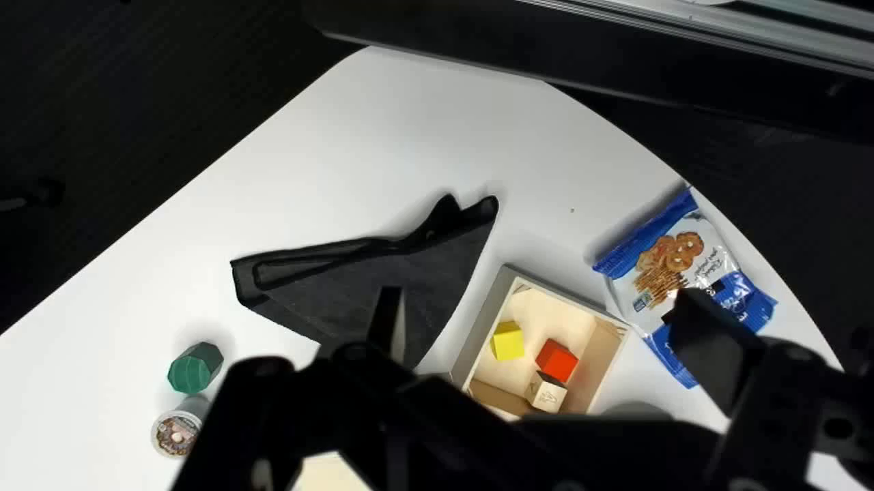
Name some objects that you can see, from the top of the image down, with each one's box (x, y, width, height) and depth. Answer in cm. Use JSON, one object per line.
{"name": "blue snack bag", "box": [593, 188, 183, 200], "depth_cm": 51.4}
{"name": "black cloth", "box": [231, 195, 267, 173], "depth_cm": 50.7}
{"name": "wooden box", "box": [449, 265, 181, 154], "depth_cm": 54.3}
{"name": "yellow block", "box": [490, 321, 34, 40], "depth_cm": 51.5}
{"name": "red block", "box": [536, 339, 42, 44], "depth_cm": 53.0}
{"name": "green object", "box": [167, 342, 56, 52], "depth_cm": 47.8}
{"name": "beige wooden block", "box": [525, 371, 42, 42], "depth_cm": 52.8}

